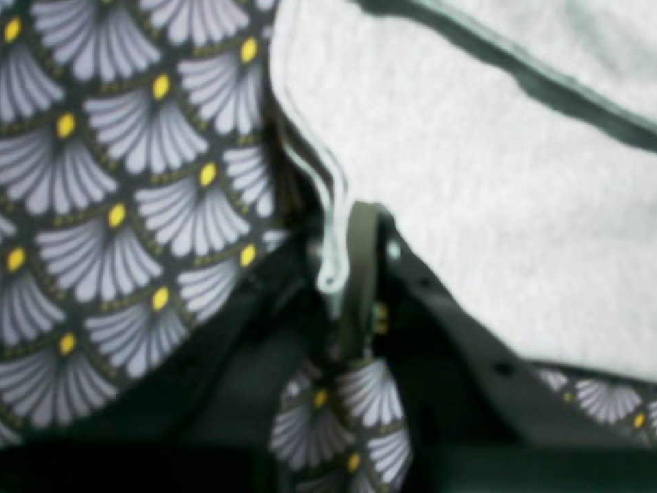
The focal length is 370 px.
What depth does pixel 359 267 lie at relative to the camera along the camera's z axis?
0.104 m

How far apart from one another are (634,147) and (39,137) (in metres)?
0.191

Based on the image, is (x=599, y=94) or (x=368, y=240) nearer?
(x=368, y=240)

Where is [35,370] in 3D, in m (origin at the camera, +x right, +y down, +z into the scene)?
(-0.084, 0.036, 0.109)

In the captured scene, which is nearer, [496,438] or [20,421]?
[496,438]

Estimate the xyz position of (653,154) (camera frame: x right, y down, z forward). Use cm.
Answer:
(11.8, -3.3, 12.9)

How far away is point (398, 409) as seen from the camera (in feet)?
0.415

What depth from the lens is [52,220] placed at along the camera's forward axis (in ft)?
0.351

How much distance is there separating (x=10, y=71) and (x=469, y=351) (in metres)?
0.134

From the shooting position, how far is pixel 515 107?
0.122 meters

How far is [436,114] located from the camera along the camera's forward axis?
0.119 m

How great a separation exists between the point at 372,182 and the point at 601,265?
0.089 metres

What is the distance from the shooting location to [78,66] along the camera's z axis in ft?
0.345

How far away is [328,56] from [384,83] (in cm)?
1.9

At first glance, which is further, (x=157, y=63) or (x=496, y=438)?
(x=157, y=63)

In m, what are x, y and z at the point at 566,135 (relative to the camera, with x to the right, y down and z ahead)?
(0.082, -0.038, 0.125)

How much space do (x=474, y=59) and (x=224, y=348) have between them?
0.378ft

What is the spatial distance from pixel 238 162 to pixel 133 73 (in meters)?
0.037

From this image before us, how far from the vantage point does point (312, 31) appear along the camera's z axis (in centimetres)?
11.2

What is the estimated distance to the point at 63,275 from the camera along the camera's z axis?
0.108m

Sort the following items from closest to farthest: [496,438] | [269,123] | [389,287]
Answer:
[496,438] → [389,287] → [269,123]

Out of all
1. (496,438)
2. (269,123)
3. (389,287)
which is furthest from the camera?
(269,123)

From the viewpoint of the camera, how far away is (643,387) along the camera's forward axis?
133 millimetres
